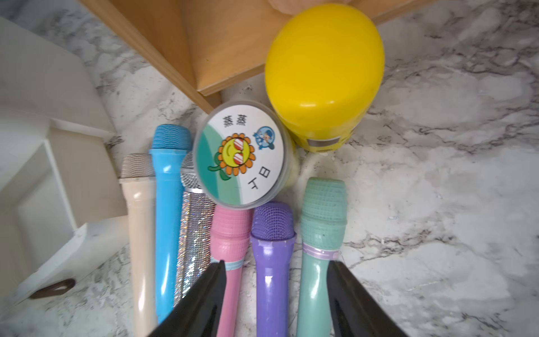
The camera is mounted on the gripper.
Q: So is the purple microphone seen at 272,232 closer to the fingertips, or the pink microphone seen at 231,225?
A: purple microphone
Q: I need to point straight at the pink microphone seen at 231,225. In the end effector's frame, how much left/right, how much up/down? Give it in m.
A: left: 0.043 and down: 0.051
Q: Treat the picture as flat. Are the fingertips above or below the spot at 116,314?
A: Above
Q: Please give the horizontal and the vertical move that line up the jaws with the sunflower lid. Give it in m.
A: left: 0.024 and up: 0.032
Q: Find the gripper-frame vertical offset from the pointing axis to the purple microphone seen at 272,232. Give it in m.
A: down: 0.048
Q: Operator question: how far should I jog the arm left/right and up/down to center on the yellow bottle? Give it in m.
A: right: 0.030 and up: 0.088
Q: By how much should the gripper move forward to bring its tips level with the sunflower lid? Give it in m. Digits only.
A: 0.078
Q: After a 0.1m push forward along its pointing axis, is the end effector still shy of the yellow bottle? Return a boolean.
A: False
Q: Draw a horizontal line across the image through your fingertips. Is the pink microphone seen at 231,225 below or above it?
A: Above
